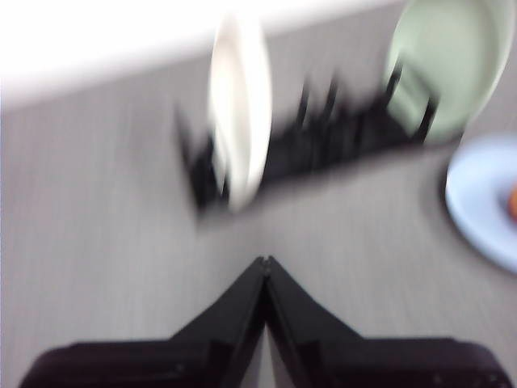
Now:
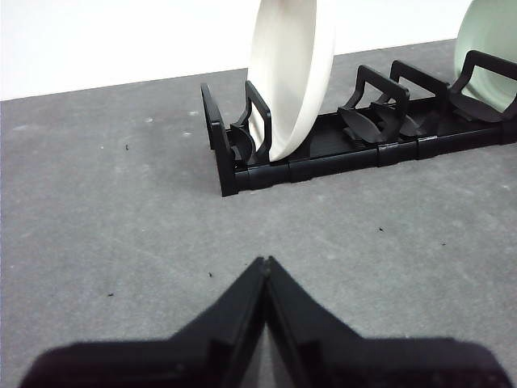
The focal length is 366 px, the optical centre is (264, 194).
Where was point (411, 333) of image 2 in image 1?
hidden
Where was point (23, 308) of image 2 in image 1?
[81, 307]
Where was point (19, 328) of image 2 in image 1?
[83, 321]
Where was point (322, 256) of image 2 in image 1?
hidden
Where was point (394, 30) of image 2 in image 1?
out of view
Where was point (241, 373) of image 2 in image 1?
on the gripper
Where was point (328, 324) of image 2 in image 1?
on the gripper
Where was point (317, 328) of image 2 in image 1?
on the gripper
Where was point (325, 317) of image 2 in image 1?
on the gripper
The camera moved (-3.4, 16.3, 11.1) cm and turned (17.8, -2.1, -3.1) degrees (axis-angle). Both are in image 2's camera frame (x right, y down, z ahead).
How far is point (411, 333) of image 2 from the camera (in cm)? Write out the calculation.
Same point in image 1: hidden, so can't triangulate
Depth ≈ 23.0 cm
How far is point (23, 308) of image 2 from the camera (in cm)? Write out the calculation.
Same point in image 1: (81, 307)
Lens distortion: small
With the camera's turn undone = (81, 307) rotated by (-17.8, 2.1, 3.1) degrees = (60, 434)
Shift in y = 434 - 308 = 126 px
Pixels from centre = 434 - 194 = 240 px
Depth = (focal length · move down - pixels from centre · move ahead) / shift = (366 · 16.3 - 240 · 11.1) / 126 = (5965.8 - 2664) / 126 = 3301.8 / 126 = 26.2 cm
